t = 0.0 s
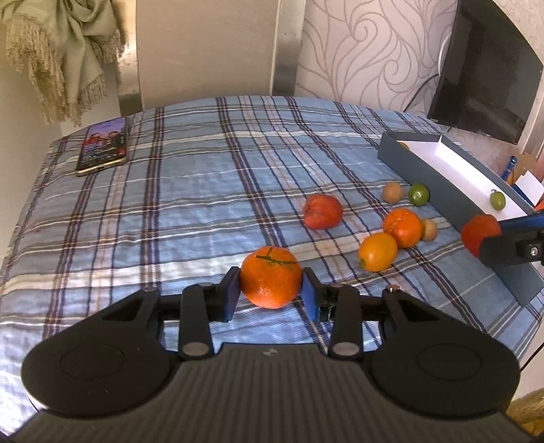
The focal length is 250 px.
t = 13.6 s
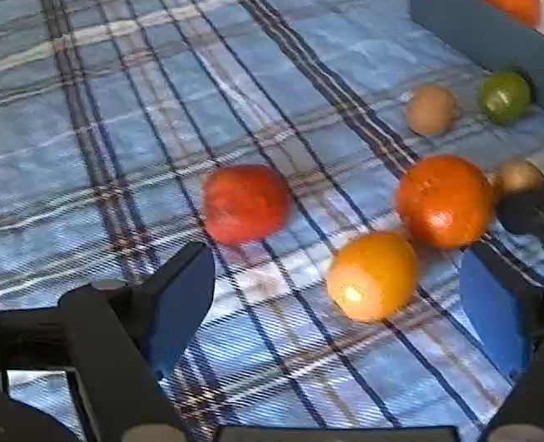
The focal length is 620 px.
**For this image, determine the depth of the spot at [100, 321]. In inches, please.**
3.7in.

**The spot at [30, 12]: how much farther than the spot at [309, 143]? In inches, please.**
3.9in.

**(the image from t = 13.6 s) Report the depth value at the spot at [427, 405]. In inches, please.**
7.7in.

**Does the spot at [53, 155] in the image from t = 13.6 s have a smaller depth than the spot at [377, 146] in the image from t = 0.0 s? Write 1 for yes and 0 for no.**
1

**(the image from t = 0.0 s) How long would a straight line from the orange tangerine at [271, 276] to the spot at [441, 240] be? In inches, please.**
8.3in.

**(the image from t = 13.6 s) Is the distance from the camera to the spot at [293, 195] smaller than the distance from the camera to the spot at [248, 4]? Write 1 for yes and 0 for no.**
1

